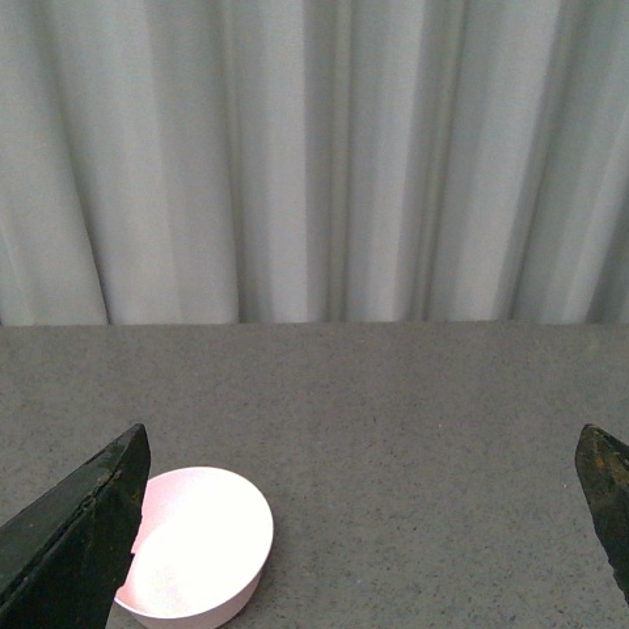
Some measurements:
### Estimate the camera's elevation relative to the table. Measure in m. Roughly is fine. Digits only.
0.36

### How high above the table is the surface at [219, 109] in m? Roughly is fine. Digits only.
0.27

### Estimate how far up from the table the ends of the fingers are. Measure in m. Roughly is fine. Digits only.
0.29

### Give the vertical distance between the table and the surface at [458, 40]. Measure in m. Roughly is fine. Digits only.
0.34

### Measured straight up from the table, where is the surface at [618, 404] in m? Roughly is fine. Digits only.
0.00

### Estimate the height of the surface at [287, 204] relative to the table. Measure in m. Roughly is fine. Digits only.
0.16

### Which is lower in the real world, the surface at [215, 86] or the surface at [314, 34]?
surface at [215, 86]

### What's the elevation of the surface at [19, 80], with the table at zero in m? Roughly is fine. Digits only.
0.30

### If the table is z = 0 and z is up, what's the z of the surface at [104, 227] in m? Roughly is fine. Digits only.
0.13

